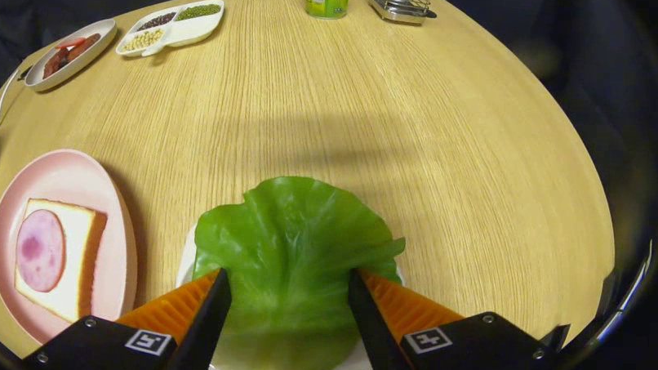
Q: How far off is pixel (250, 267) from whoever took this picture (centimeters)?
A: Around 13.9 centimeters.
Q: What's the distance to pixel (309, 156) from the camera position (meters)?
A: Around 0.201 meters.
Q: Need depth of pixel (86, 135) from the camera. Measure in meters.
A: Around 0.191 meters.
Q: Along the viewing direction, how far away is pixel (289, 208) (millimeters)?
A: Around 151 millimeters.
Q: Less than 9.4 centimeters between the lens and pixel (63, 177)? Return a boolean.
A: False
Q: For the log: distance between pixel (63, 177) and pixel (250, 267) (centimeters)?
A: Around 19.9 centimeters.
